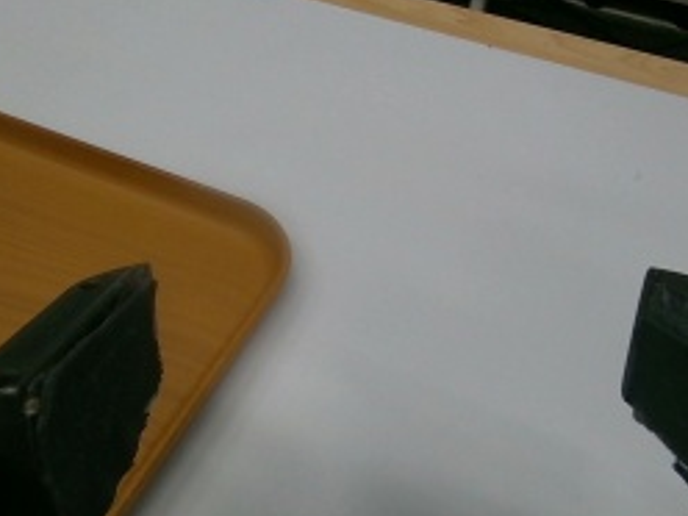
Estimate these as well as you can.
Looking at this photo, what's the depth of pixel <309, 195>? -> Estimated at 27.3 cm.
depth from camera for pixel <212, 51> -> Close to 35.7 cm.
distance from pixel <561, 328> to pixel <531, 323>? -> Straight line: 1.2 cm.
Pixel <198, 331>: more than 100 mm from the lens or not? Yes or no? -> yes
